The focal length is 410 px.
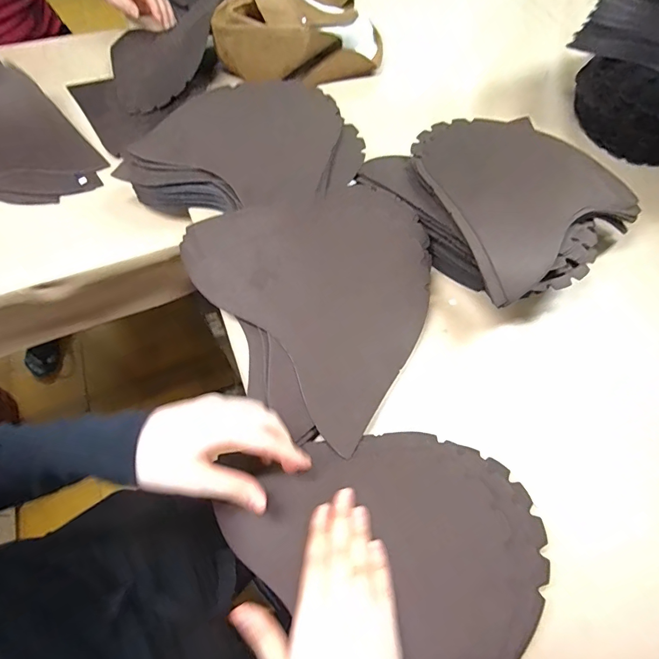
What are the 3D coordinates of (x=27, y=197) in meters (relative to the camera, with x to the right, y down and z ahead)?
(-0.408, -0.178, 0.557)

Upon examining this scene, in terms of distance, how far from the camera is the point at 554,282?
1.412 feet

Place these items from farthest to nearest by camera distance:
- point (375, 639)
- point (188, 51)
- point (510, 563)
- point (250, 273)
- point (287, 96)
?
point (188, 51) > point (287, 96) > point (250, 273) > point (510, 563) > point (375, 639)

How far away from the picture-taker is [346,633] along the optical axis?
0.29m

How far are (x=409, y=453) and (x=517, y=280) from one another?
0.637 feet

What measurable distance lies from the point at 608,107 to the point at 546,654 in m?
0.62

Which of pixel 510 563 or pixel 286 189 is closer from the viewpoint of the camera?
pixel 510 563

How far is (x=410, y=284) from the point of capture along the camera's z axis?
1.462 ft

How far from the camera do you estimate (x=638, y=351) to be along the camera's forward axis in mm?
462

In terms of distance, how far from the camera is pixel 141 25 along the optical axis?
0.66 metres

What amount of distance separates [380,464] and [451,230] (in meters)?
0.25

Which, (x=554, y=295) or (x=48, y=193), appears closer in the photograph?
(x=554, y=295)

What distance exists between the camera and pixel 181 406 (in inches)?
12.54

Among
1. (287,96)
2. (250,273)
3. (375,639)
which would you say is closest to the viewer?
(375,639)

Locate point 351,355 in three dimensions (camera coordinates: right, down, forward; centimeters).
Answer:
(2.2, 2.6, 42.0)

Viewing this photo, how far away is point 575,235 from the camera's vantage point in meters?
0.43

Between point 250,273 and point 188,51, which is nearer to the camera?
point 250,273

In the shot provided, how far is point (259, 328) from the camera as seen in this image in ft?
1.42

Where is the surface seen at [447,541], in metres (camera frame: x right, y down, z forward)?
(0.096, 0.173, 0.335)

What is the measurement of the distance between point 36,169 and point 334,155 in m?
0.41

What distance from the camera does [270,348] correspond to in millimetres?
426

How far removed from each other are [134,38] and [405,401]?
0.71 metres

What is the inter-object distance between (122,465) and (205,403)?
8.3cm
